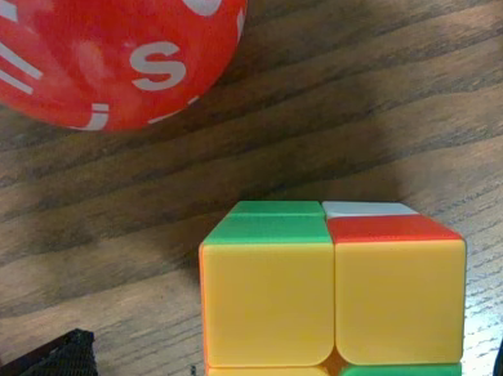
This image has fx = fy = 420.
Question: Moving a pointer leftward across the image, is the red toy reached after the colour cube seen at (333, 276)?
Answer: yes

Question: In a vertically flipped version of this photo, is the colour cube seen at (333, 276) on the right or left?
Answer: right

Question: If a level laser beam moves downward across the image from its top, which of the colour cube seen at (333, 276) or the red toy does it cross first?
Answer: the red toy

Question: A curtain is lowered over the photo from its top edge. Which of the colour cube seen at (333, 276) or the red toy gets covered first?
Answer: the red toy

